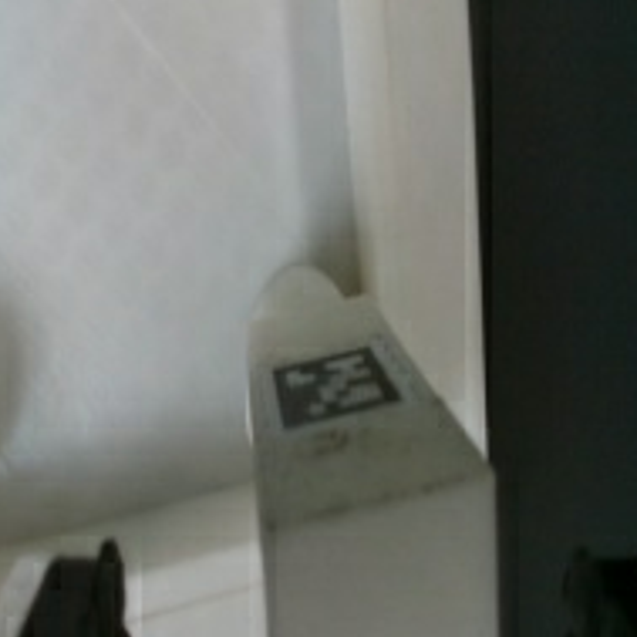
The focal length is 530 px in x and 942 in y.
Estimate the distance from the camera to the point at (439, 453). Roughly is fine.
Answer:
Close to 3 inches.
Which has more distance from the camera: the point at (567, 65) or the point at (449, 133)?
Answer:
The more distant is the point at (567, 65).
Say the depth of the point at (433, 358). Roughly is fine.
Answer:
Close to 5 inches.
